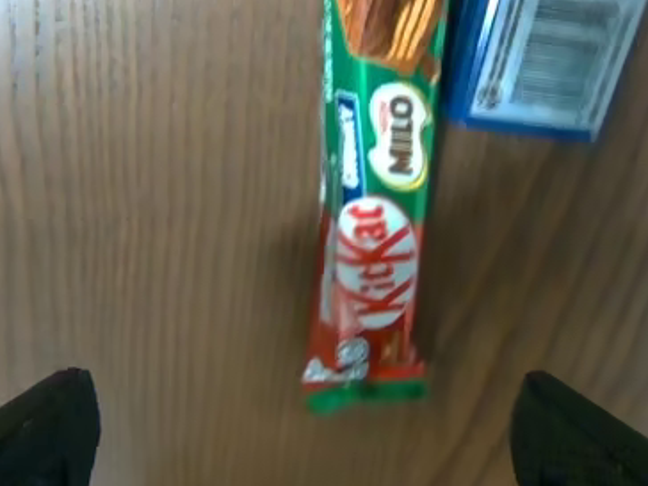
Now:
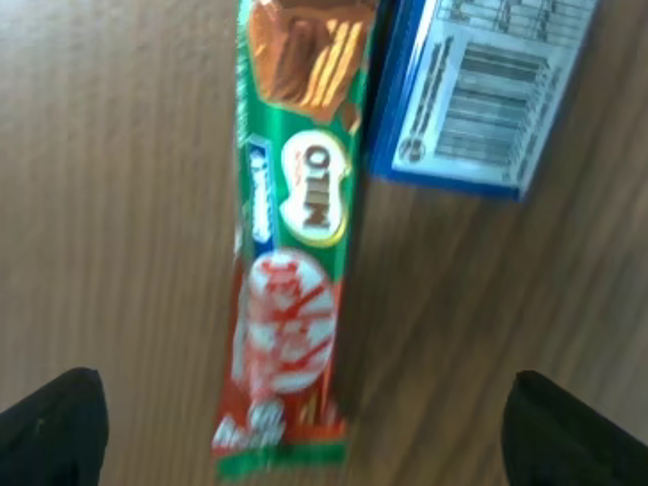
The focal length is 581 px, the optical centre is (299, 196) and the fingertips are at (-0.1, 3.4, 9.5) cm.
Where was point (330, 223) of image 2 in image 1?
[412, 169]
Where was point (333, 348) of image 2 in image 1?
[415, 288]
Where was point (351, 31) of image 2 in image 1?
out of view
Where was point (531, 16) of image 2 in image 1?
out of view
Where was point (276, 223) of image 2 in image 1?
[364, 170]
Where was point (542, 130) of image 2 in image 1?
[613, 74]
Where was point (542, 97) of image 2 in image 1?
[613, 41]
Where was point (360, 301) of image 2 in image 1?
[436, 247]
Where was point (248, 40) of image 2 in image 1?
[335, 1]
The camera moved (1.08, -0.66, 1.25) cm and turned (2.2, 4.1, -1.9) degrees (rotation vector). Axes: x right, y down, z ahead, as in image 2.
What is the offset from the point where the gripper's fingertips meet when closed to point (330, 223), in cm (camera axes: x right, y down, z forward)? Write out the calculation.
In image 1: (412, 169)
Lens distortion: small
With the camera's turn undone = (412, 169) rotated by (-2.2, -4.1, 1.9) degrees = (370, 195)
Disparity in x = 370 - 330 = 40 px
Pixels from centre = 370 - 299 = 71 px
Depth = (focal length * move right - pixels from centre * move ahead) / disparity = (581 * 1.08 - 71 * 1.25) / 40 = (627.48 - 88.75) / 40 = 538.73 / 40 = 13.5 cm
Right of the camera = (x - centre x) * depth / focal length = (330 - 299) * 13.5 / 581 = 0.7 cm
Down from the camera = (y - centre y) * depth / focal length = (223 - 196) * 13.5 / 581 = 0.6 cm
From the fingertips = (right, down, depth) - fingertips = (0.7, 0.6, 13.5) - (-0.1, 3.4, 9.5) = (0.8, -2.8, 4.0) cm
Is that point where the fingertips would close? no
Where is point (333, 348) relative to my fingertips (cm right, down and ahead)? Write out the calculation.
In image 1: (415, 288)
Lens distortion: small
With the camera's turn undone = (415, 288) rotated by (-2.2, -4.1, 1.9) degrees = (370, 313)
Disparity in x = 370 - 333 = 37 px
Pixels from centre = 370 - 299 = 71 px
Depth = (focal length * move right - pixels from centre * move ahead) / disparity = (581 * 1.08 - 71 * 1.25) / 37 = (627.48 - 88.75) / 37 = 538.73 / 37 = 14.6 cm
Right of the camera = (x - centre x) * depth / focal length = (333 - 299) * 14.6 / 581 = 0.9 cm
Down from the camera = (y - centre y) * depth / focal length = (348 - 196) * 14.6 / 581 = 3.8 cm
From the fingertips = (right, down, depth) - fingertips = (0.9, 3.8, 14.6) - (-0.1, 3.4, 9.5) = (1.0, 0.4, 5.1) cm
Is that point where the fingertips would close? no
